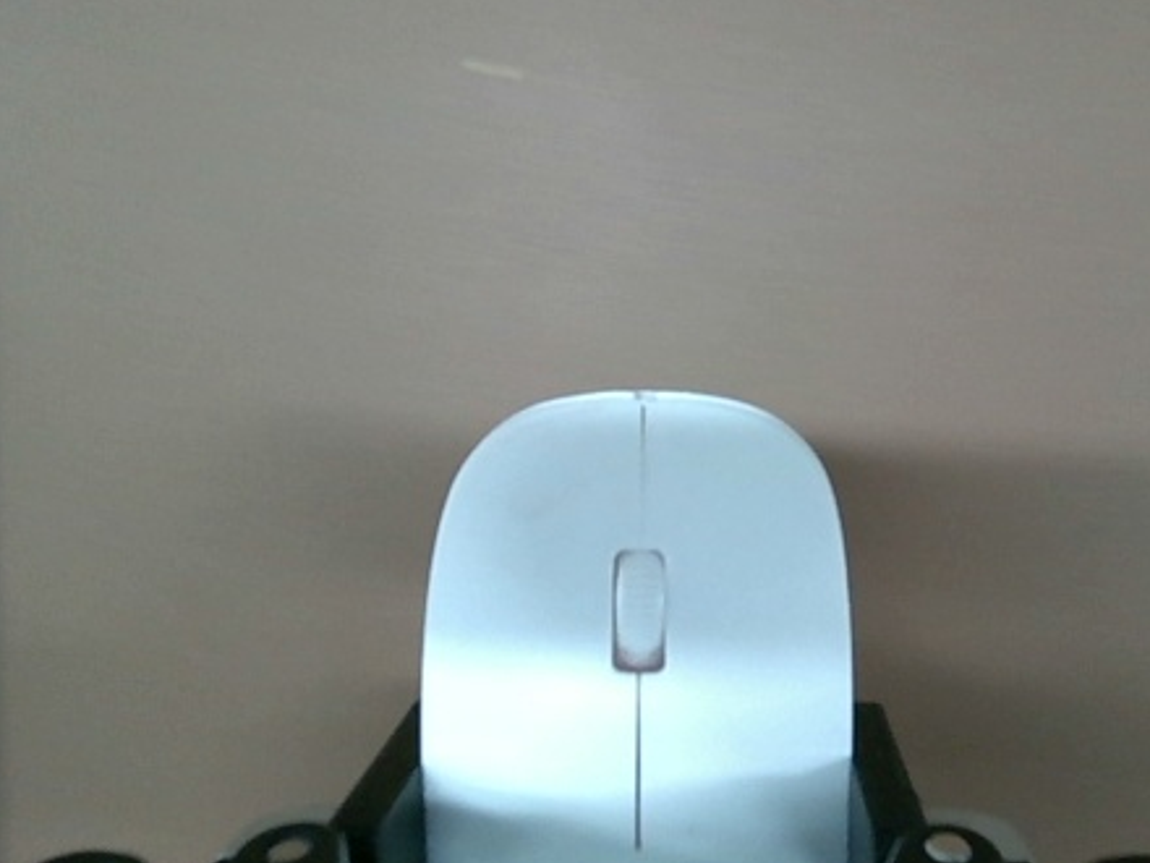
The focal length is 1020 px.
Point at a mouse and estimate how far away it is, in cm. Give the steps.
Pixel: (639, 621)
Edges: (422, 687), (850, 687)
Size in the image = 850 - 422 = 428 px
Physical size ≈ 5.9 cm
Distance = focal length × physical size / size in the image = 1020 × 5.9 / 428 = 14.1 cm
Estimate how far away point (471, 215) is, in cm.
21.5
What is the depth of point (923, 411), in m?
0.218
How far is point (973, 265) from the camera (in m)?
0.216
